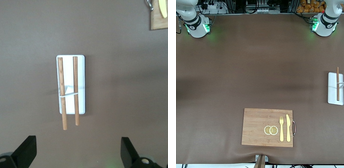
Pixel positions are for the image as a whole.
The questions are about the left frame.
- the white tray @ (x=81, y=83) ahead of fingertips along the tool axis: 41 cm
